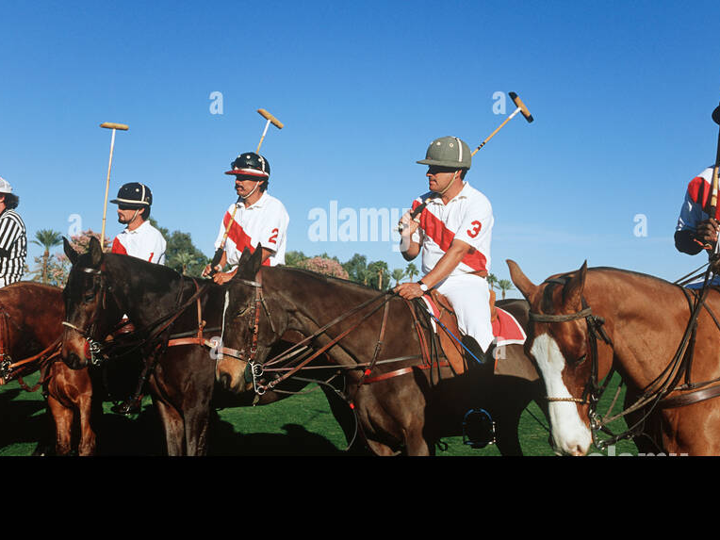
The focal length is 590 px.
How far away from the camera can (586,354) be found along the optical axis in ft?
9.97

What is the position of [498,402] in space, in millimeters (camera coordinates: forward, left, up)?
(4416, -1028, -991)

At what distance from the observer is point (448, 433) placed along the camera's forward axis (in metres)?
4.20

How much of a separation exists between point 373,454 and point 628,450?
5065 millimetres

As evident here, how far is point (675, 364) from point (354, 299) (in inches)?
81.1

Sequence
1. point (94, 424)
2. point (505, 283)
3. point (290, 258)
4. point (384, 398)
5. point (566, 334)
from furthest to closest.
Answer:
1. point (290, 258)
2. point (505, 283)
3. point (94, 424)
4. point (384, 398)
5. point (566, 334)

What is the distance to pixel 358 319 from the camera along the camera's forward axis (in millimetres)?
4133

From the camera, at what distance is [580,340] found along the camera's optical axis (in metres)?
3.03

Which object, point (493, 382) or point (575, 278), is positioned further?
point (493, 382)

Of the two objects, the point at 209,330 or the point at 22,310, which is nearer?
the point at 209,330

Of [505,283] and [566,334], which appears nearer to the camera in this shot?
[566,334]

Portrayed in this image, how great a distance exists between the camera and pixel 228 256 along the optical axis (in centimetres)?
604

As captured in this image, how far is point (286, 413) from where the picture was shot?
1040 cm

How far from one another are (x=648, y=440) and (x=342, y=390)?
7.12 feet

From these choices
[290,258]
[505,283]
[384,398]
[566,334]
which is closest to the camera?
[566,334]

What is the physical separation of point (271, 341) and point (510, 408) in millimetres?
1923

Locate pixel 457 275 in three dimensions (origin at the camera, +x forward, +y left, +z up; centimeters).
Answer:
(454, -75, -4)

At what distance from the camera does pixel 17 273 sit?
670cm

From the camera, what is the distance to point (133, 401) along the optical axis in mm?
5012

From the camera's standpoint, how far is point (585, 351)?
303 cm

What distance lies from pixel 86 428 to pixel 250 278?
9.06 ft

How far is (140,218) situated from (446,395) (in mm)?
4302

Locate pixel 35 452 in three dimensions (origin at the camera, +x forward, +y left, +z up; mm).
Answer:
(6884, 3775, -2127)
